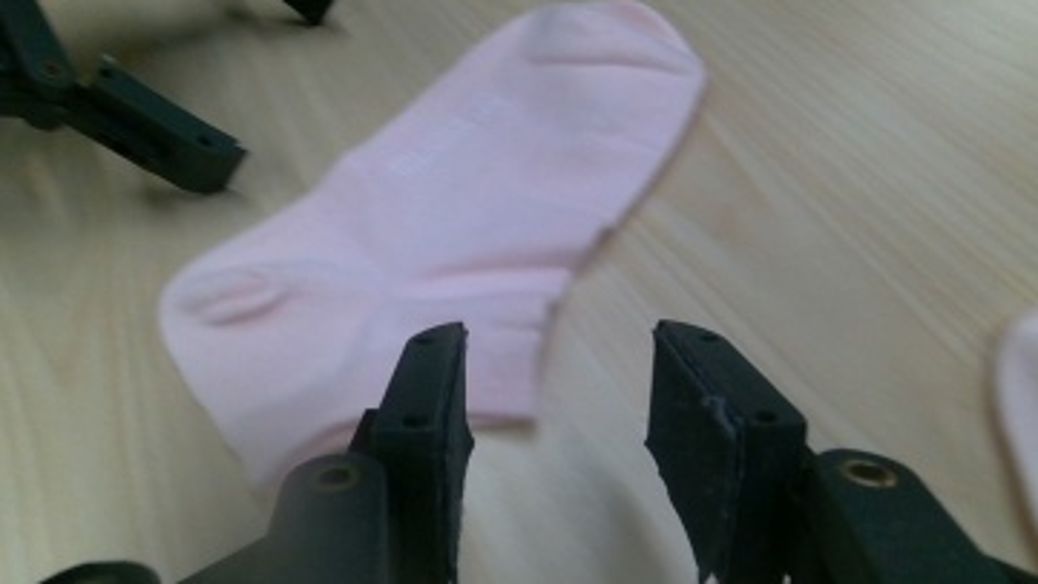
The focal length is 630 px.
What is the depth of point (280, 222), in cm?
17.8
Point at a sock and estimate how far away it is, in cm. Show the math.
Position in the image: (452, 220)
Endpoints: (228, 441), (702, 80)
Size in pixels = sqrt((702 - 228)^2 + (441 - 80)^2) = 596 px
True size: about 17.1 cm
Depth = focal length * true size / size in pixels = 630 * 17.1 / 596 = 18.1 cm
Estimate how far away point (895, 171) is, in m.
0.180
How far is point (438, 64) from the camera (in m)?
0.222
